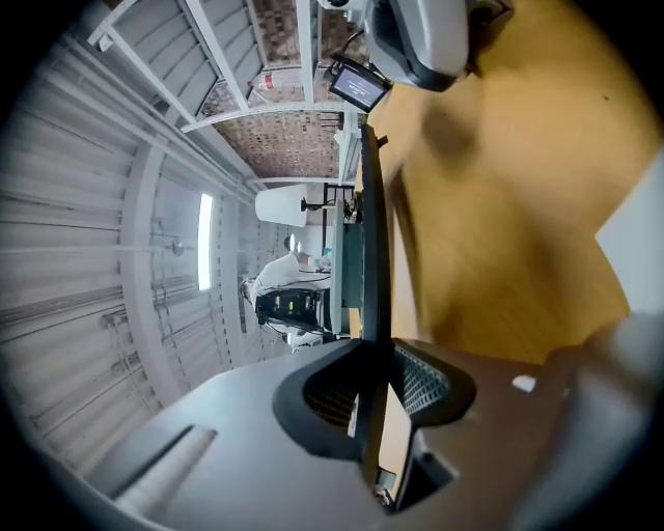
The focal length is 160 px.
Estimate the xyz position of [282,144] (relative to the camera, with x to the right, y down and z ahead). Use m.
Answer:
(-0.752, -1.760, 1.917)

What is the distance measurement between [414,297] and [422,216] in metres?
0.11

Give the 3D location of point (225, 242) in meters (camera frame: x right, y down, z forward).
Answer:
(-1.913, -0.389, 2.439)

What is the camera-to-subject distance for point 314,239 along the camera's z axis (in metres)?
3.51

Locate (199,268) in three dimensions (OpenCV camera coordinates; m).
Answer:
(-1.472, 0.044, 1.413)

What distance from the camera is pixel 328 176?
2.81 metres

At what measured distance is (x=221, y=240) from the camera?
2.37m

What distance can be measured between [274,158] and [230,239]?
158.0 cm

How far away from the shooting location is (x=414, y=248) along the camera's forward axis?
0.680 ft

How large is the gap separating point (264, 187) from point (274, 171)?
542 mm

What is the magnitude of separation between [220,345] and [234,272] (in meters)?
1.33

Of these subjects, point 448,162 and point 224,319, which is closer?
point 448,162

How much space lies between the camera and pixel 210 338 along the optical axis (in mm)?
1957

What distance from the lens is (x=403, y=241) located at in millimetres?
243

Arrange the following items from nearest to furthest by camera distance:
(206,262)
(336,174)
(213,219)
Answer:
(206,262) → (213,219) → (336,174)

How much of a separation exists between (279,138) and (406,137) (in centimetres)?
237.8

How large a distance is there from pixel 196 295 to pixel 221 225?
1.25 meters

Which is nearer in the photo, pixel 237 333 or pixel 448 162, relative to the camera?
pixel 448 162

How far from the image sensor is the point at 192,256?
5.566ft

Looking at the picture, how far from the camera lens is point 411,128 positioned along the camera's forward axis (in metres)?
0.19

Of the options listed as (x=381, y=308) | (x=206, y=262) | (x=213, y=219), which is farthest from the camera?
(x=213, y=219)

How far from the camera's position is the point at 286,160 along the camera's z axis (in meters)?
2.28

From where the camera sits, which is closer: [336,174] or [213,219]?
[213,219]
